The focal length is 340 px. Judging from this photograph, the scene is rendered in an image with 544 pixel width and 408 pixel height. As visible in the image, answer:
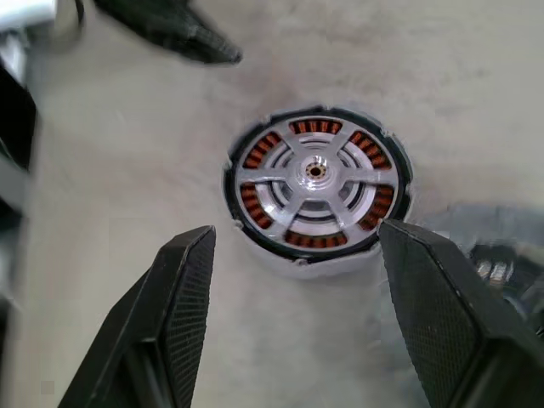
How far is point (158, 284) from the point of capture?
0.226 feet

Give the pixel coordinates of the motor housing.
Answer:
[393,200]

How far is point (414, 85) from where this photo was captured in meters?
0.232

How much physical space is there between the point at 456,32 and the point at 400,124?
0.343 ft

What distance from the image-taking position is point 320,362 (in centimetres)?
15.1

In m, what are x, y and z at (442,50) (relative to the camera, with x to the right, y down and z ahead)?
(0.130, -0.115, 0.246)

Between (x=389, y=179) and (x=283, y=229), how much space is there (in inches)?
2.30

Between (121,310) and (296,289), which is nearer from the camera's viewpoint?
(121,310)

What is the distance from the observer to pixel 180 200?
0.203m

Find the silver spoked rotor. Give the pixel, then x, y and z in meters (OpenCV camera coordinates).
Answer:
(315,171), at (0.025, -0.018, 0.177)

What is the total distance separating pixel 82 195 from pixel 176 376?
18.3 centimetres

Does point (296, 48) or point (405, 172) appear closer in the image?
point (405, 172)

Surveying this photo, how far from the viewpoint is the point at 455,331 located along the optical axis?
6.3cm

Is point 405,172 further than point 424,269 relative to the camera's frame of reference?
Yes

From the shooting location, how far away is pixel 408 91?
230 mm

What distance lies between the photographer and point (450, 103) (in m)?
0.222

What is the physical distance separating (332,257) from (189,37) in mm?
116

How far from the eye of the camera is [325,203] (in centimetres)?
16.7

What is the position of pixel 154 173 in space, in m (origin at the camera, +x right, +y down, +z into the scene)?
(-0.073, -0.020, 0.215)
